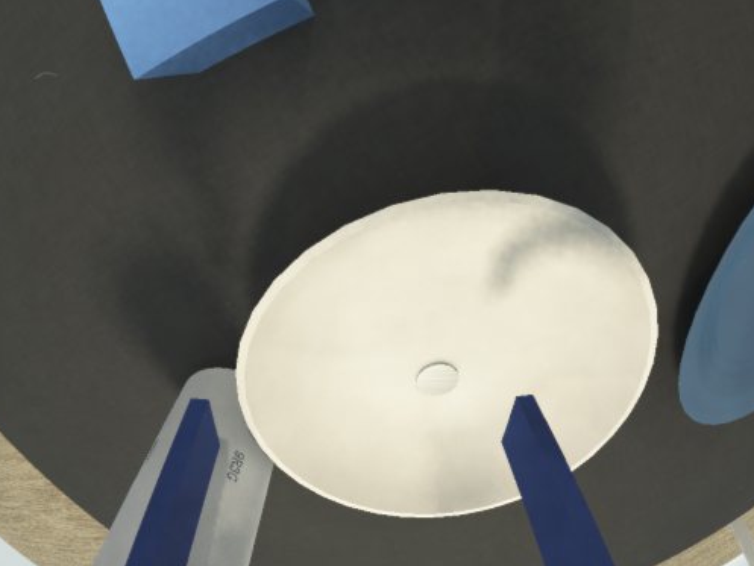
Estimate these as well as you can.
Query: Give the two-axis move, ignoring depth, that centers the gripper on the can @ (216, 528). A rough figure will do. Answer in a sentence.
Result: You'd go 2 inches to the left and 1 inch down.
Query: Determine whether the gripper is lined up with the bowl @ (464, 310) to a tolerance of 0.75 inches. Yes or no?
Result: No.
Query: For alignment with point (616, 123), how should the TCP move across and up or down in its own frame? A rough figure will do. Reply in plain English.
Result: 4 inches to the right and 3 inches up to line up with point (616, 123).
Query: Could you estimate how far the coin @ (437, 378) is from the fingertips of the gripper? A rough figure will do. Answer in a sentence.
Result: I'd put it at 3 inches.
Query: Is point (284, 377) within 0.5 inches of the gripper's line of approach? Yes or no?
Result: No.
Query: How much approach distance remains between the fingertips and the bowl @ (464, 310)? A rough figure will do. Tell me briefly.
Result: Around 2 inches to go.
